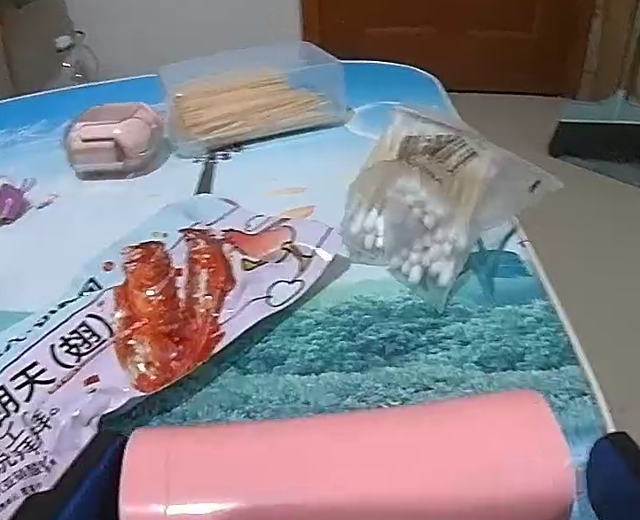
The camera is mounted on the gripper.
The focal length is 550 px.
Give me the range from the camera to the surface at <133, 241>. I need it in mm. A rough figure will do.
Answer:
I'd say 190 millimetres.
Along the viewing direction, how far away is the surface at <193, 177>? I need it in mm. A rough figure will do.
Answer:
About 240 millimetres from the camera.
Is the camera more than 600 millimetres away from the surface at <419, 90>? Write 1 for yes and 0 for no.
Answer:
0
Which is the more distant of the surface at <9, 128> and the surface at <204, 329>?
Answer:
The surface at <9, 128> is farther.
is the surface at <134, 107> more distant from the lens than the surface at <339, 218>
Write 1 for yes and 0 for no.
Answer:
1
